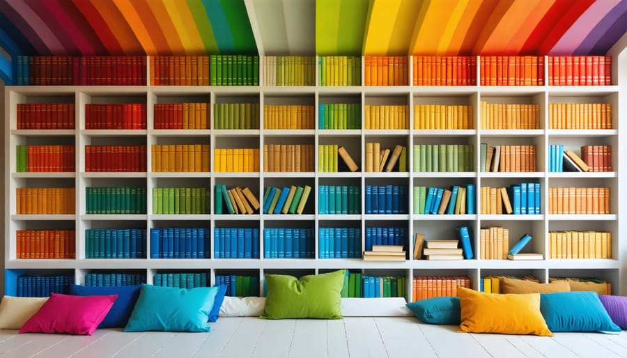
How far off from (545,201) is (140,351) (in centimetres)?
381

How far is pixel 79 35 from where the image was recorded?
186 inches

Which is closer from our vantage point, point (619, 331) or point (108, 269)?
point (619, 331)

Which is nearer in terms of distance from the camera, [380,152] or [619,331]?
[619,331]

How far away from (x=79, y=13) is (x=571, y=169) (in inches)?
190

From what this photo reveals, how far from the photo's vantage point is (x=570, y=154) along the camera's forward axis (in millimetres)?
5004

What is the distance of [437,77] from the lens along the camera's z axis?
16.1 feet

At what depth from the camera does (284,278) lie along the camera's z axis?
14.8ft

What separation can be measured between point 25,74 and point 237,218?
2483 mm

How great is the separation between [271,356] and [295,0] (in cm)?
296

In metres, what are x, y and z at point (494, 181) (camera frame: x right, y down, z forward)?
(1.87, 0.03, 5.24)

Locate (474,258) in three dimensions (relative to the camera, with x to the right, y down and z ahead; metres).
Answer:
(1.56, 0.77, 4.93)

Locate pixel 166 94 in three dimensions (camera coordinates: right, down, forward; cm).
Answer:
(-145, -84, 505)

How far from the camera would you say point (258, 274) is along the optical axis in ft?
16.7

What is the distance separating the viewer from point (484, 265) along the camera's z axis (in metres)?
4.85

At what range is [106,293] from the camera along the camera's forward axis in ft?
14.3

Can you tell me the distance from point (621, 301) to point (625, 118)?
1841 mm

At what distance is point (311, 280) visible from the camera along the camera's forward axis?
4.49 meters

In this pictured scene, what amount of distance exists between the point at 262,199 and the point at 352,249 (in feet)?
3.30

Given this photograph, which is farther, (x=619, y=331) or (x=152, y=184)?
(x=152, y=184)

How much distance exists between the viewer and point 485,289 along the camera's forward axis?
489 cm
